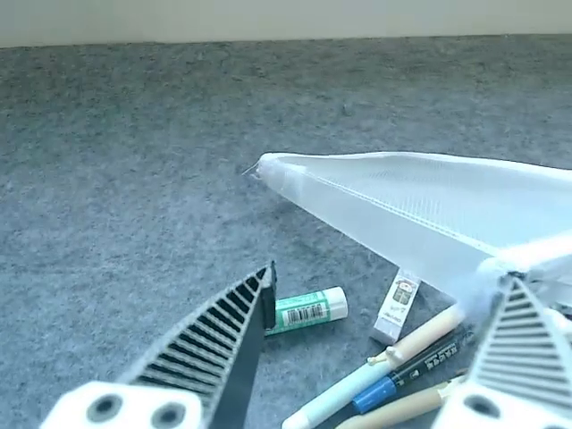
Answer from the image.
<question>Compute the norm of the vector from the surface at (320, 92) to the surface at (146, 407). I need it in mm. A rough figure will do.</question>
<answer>369 millimeters</answer>
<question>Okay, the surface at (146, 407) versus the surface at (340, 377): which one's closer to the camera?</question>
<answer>the surface at (146, 407)</answer>
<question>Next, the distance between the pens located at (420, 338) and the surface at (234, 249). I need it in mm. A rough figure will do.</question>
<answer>135 millimeters</answer>
